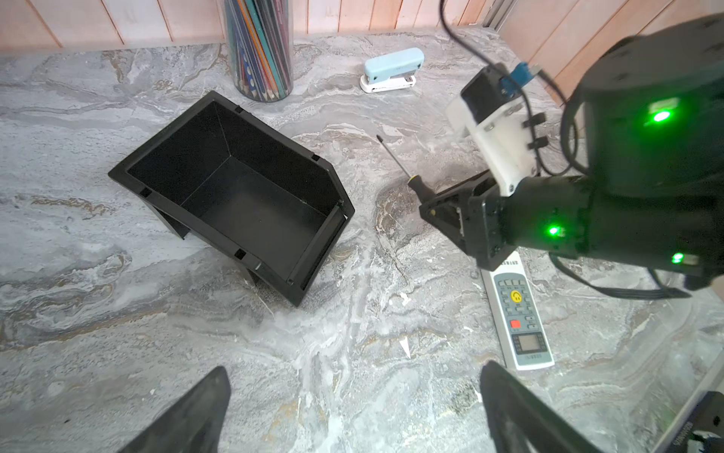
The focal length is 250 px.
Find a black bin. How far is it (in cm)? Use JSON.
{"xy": [230, 181], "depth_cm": 30.7}
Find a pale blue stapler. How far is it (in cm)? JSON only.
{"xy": [390, 70], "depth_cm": 40.2}
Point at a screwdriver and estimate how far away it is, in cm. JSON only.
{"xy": [426, 194], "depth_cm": 30.0}
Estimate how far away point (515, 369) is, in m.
0.282
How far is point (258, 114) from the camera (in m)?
0.357
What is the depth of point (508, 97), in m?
0.187
